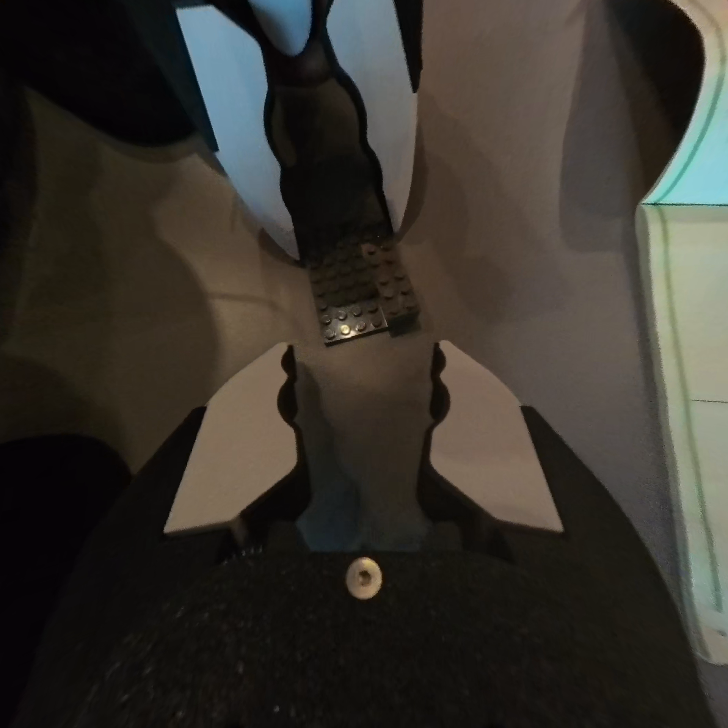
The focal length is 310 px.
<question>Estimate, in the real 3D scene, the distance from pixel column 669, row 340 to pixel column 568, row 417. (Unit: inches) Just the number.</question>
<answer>2.3</answer>
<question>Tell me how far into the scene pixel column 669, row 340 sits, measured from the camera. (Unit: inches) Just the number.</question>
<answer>5.6</answer>
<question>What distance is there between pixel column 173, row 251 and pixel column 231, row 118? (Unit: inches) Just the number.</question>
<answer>3.3</answer>
